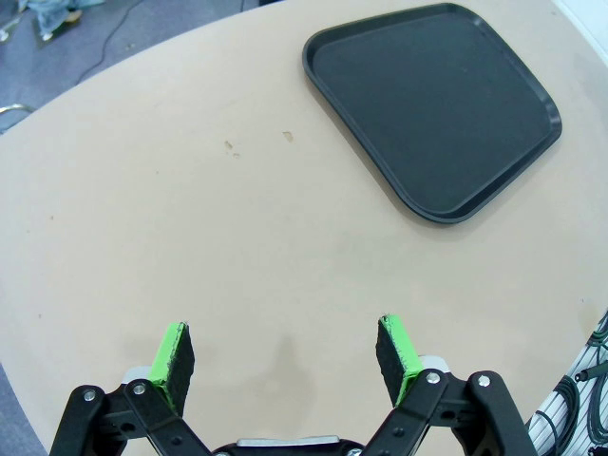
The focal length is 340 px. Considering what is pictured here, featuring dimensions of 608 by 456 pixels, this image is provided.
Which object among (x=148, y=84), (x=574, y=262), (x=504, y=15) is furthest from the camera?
(x=504, y=15)

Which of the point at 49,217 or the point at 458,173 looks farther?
the point at 458,173

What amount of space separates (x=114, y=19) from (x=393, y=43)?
1.645m

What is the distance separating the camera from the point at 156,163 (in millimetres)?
291

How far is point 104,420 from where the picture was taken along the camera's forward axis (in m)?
0.081

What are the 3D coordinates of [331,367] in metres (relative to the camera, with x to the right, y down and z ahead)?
(0.023, 0.111, 0.270)

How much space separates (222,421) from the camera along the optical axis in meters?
0.245

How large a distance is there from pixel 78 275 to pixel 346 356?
243 mm

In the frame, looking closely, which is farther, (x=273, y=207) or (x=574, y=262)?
(x=574, y=262)

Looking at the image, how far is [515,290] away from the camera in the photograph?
0.314m

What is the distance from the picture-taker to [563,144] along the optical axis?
0.383m

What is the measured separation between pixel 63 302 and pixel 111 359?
0.222ft

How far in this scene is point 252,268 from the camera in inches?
11.07

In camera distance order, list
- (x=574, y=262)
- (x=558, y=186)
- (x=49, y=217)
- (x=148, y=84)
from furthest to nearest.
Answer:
1. (x=558, y=186)
2. (x=574, y=262)
3. (x=148, y=84)
4. (x=49, y=217)

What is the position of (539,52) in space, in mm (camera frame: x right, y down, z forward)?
(406, -311, 434)

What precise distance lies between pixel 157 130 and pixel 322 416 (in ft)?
0.975

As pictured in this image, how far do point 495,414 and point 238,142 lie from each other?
29.0 centimetres

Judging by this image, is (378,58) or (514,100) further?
(514,100)

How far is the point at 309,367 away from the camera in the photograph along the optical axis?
268 millimetres

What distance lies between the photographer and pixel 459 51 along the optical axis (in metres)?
0.386

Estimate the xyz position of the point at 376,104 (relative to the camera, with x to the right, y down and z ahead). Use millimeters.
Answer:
(76, -135, 338)

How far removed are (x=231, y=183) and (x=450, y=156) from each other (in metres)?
0.226

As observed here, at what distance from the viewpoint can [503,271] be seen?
0.317m
